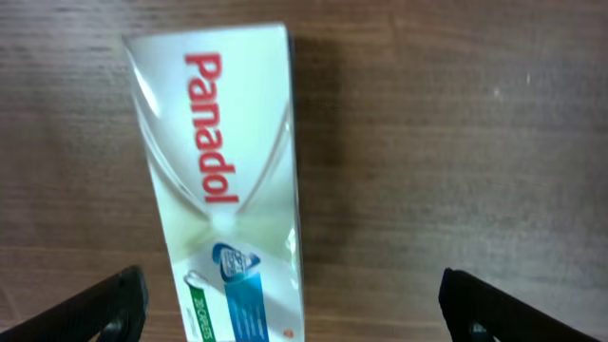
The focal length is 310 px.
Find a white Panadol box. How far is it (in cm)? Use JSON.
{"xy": [212, 80], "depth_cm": 9.4}
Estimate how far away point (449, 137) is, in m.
0.122
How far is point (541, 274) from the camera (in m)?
0.139
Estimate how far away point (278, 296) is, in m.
0.118
